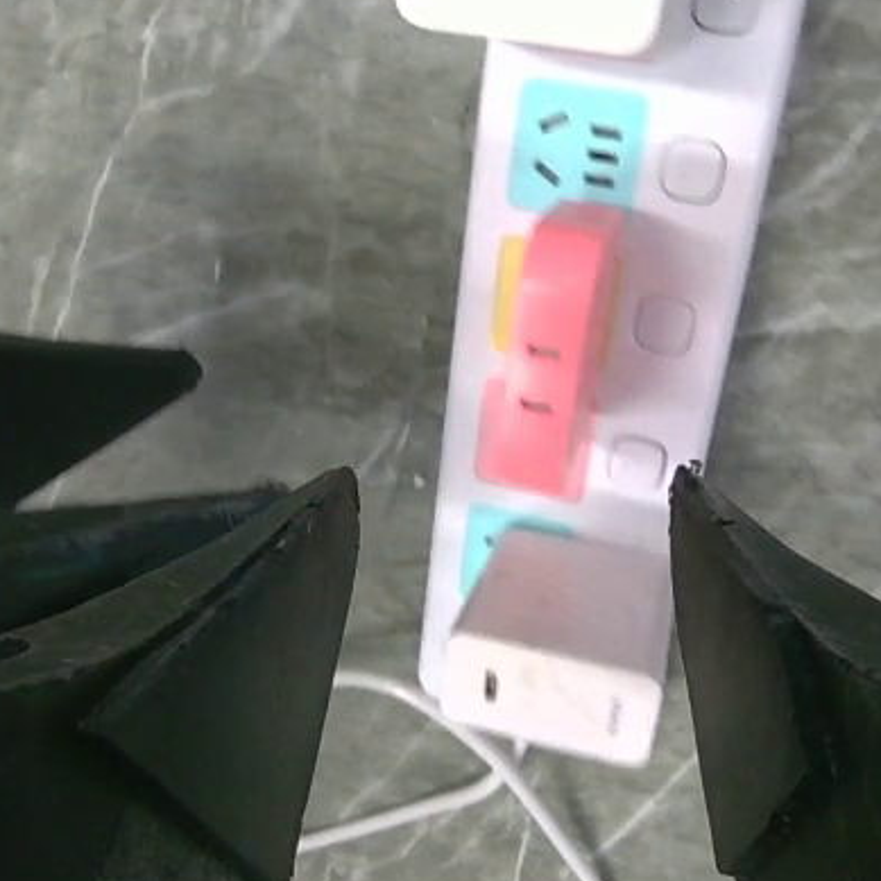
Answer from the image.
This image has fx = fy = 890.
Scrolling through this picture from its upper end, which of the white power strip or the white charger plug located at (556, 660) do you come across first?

the white power strip

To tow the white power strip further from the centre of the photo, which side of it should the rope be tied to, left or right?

right

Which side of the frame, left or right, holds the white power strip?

right

